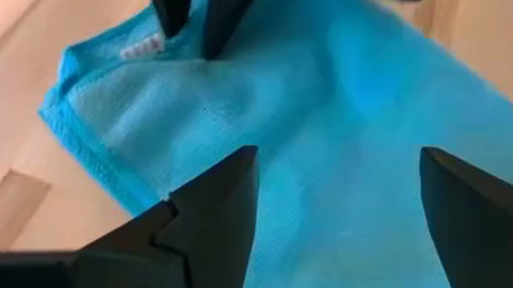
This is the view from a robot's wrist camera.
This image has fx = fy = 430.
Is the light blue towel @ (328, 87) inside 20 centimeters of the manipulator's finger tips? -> yes
